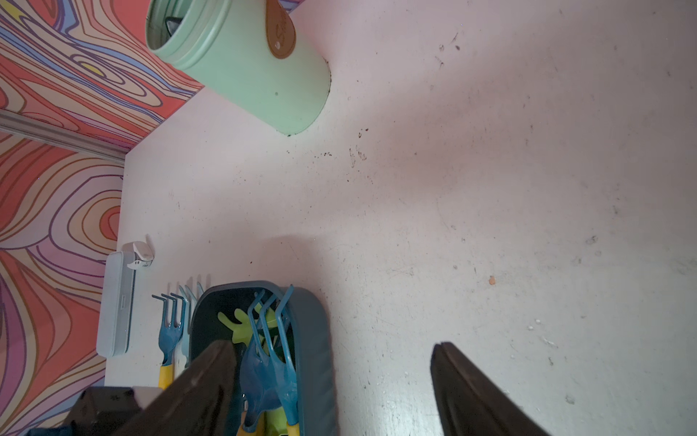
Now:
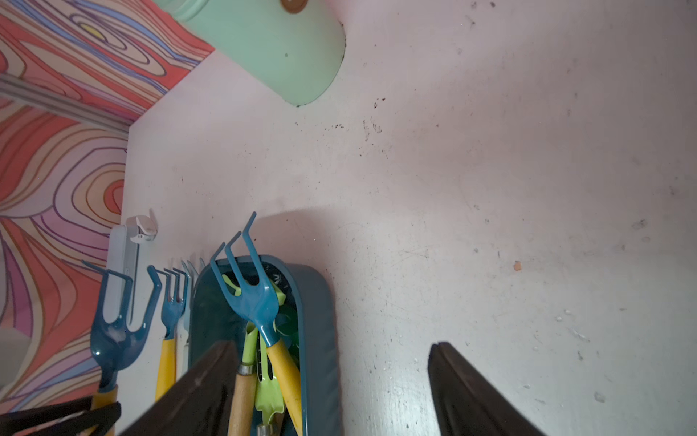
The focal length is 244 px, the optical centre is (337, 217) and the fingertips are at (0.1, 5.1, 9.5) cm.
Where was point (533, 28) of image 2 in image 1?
[493, 68]
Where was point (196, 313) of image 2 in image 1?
[194, 338]
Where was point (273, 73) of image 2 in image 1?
[264, 108]
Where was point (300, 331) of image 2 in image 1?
[296, 350]
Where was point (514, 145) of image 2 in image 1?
[483, 170]
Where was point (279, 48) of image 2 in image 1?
[269, 88]
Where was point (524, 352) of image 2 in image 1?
[503, 361]
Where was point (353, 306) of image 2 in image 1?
[346, 324]
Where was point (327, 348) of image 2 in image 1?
[324, 368]
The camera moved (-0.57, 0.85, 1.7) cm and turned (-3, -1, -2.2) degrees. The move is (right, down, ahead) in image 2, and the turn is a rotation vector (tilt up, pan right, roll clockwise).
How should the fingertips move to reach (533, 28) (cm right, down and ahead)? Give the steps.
In image 1: (493, 68)
Lens distortion: small
With the camera's turn undone = (493, 68) rotated by (3, 1, 2.2) degrees = (511, 55)
Parallax in y = 55 − 28 = 27 px
Pixels from centre = 55 − 217 = -162 px
Depth = (focal length × move down − pixels from centre × move ahead) ÷ parallax = (244 × 0.85 − (-162) × 1.7) ÷ 27 = (207.4 − (-275.4)) ÷ 27 = 482.8 ÷ 27 = 17.9 cm
Right of the camera ≈ 14.5 cm
Down from the camera ≈ -13.0 cm
Offset = (right, down, depth) − fingertips = (14.5, -13.0, 17.9) − (0.1, 5.1, 9.5) = (14.4, -18.1, 8.4) cm
Between the fingers? no
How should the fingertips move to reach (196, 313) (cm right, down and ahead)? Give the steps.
In image 1: (194, 338)
Lens distortion: small
With the camera's turn undone = (194, 338) rotated by (3, 1, 2.2) degrees = (199, 316)
Parallax in x = 199 − 196 = 3 px, too small to triangulate
Depth ≈ 27.7 cm
Right of the camera ≈ -16.0 cm
Down from the camera ≈ 10.2 cm
Offset = (right, down, depth) − fingertips = (-16.0, 10.2, 27.7) − (0.1, 5.1, 9.5) = (-16.1, 5.1, 18.2) cm
Between the fingers? no
